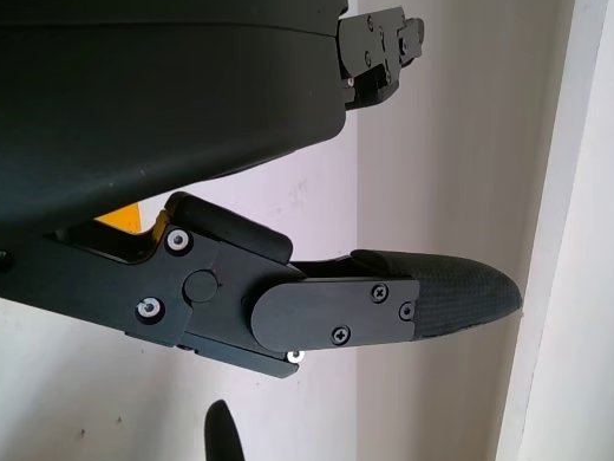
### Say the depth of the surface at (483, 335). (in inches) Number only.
16.5

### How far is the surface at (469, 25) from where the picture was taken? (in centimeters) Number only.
35.1

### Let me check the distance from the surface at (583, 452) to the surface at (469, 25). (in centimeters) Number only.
45.5

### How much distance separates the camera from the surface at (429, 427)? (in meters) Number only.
0.480

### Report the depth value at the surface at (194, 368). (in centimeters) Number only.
24.4

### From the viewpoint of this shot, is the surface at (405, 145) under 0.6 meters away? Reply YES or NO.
YES

